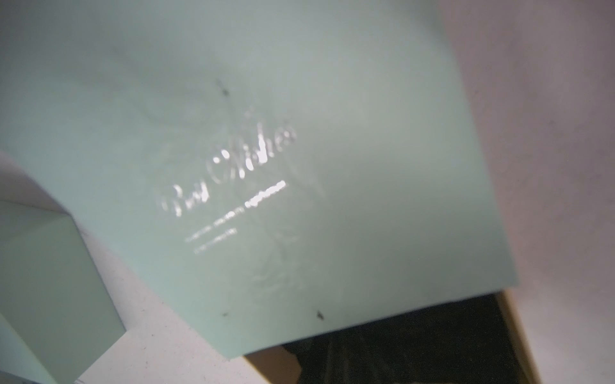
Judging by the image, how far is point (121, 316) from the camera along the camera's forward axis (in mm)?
144

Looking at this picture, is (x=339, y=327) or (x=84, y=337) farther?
(x=84, y=337)

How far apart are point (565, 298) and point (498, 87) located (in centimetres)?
8.1

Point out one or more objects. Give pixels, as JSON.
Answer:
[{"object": "mint-green jewelry box", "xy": [266, 166]}]

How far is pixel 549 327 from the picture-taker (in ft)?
0.29

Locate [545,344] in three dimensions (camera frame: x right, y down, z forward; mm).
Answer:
(98, 59, 92)

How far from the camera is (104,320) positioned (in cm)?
13.5

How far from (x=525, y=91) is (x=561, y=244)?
0.174 feet

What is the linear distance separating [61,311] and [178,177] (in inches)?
5.18

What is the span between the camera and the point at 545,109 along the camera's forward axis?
6.1cm

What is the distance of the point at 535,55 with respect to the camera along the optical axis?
57 mm

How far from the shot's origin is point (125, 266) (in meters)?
0.12

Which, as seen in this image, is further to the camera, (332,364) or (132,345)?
(132,345)

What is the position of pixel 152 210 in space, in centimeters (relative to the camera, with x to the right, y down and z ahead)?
(-4.6, 0.3, 6.0)

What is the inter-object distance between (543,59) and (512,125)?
0.02 m

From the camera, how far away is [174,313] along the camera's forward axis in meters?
0.13

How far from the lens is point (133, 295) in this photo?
13.2 centimetres
